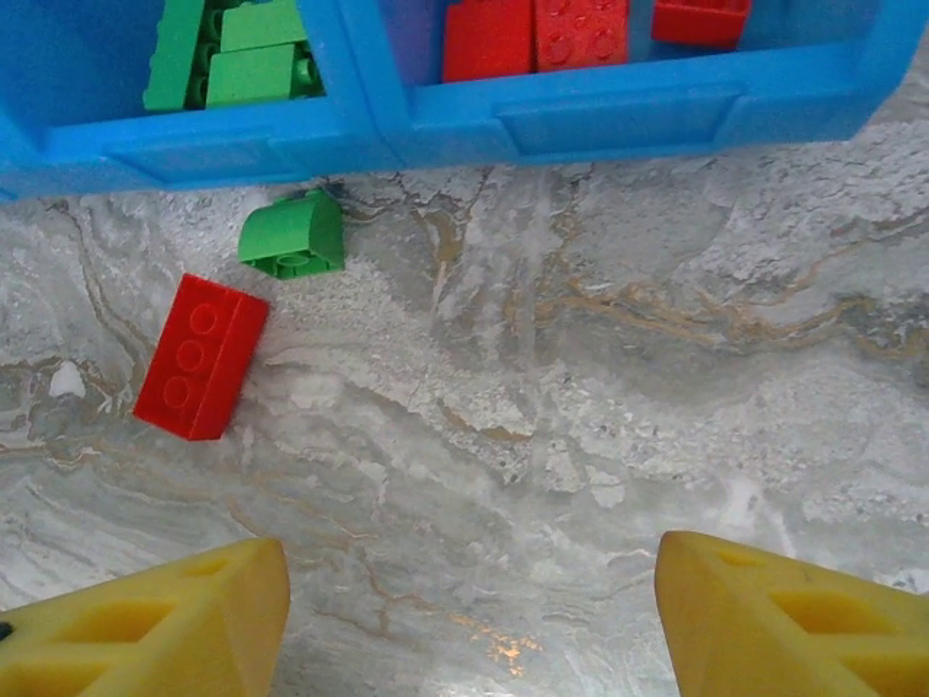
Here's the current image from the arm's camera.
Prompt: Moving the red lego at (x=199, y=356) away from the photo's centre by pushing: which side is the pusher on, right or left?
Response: Right

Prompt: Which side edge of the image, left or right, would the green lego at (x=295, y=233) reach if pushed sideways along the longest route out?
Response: Right

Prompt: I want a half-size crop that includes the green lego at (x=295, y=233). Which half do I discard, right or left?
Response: Right

